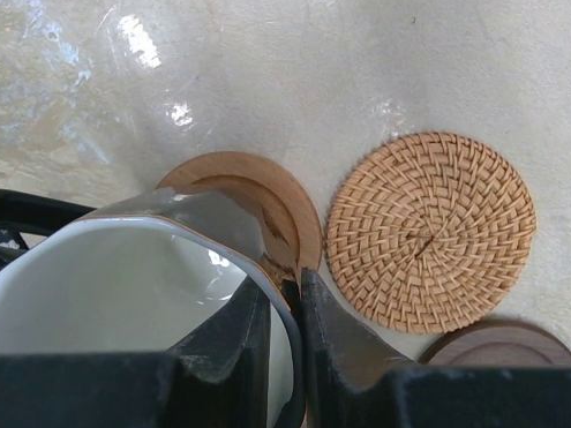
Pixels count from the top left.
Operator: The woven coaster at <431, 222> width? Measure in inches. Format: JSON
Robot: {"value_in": 3.8}
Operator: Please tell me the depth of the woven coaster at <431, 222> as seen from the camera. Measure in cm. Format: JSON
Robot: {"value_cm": 21.5}
